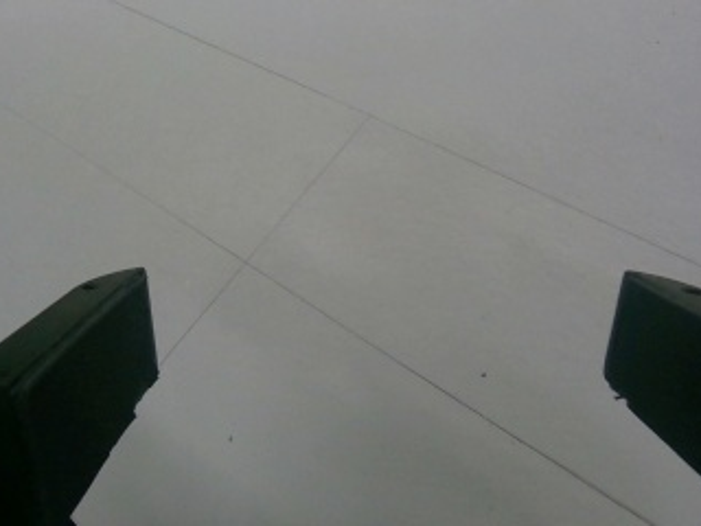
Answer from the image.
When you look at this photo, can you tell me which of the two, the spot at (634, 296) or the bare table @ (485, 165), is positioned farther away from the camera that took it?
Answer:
The bare table @ (485, 165) is more distant.
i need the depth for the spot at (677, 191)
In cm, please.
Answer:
Depth: 19.5 cm.
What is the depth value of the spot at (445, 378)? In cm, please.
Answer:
It's about 17.0 cm away.
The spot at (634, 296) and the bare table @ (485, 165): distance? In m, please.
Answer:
0.128 m
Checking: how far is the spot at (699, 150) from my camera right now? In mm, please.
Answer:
It's about 202 mm away.
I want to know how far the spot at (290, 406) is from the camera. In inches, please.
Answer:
I'd estimate 6.7 in.
